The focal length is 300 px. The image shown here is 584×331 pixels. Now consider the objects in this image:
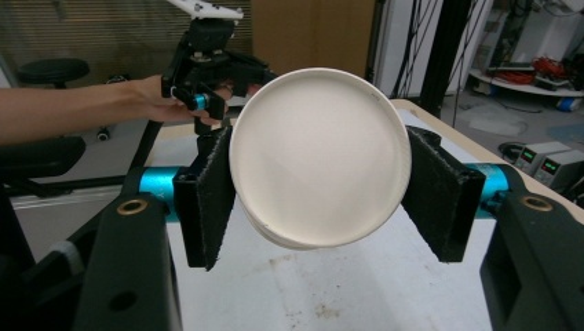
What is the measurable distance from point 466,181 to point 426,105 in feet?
4.97

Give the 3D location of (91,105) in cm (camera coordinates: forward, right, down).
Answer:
(38.4, -25.9, -7.7)

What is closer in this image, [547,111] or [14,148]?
[14,148]

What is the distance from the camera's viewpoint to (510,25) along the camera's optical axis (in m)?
2.49

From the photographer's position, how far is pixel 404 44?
205.3 centimetres

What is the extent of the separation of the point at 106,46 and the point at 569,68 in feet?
11.55

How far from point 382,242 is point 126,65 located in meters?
2.39

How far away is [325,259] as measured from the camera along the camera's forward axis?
0.32m

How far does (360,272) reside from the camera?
0.30 m

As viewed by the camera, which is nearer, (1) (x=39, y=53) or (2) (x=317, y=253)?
(2) (x=317, y=253)

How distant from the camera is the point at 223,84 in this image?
0.37m

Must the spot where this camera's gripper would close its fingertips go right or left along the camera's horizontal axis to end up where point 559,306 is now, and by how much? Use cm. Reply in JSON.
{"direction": "right", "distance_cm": 3.3}

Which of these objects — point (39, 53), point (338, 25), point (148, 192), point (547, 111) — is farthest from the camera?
point (547, 111)

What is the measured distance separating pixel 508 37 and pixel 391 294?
3096 mm

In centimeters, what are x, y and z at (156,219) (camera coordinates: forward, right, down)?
(6.6, -3.0, 1.2)

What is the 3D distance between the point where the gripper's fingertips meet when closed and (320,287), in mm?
210

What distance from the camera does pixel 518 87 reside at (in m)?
2.27

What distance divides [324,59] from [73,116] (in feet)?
5.45

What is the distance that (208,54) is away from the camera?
0.35 metres

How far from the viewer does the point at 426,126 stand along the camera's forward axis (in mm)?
578

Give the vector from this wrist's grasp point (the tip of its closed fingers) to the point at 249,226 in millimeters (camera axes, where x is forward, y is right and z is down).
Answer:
(245, -59, 67)

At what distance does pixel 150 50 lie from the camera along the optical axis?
2167mm

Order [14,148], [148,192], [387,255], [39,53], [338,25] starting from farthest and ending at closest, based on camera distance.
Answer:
1. [39,53]
2. [338,25]
3. [14,148]
4. [387,255]
5. [148,192]

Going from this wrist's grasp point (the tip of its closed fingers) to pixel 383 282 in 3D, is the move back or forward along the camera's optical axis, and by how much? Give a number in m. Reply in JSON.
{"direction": "forward", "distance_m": 0.182}

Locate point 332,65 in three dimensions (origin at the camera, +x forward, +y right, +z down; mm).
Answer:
(1899, 258, -631)

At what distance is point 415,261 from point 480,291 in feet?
0.20

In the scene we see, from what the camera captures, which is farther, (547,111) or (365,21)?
(547,111)
